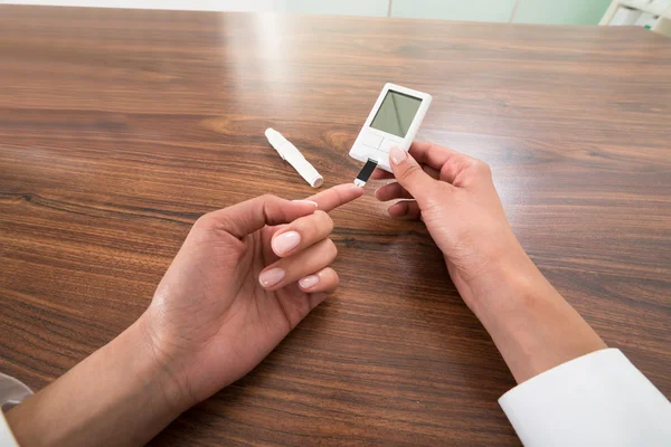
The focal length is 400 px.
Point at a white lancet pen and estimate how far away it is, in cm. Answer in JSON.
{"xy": [294, 158], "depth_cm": 43.9}
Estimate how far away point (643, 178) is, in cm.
42.4
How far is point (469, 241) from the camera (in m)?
0.321
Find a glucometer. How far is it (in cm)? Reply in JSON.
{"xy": [389, 127], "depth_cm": 40.2}
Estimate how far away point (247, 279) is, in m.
0.335
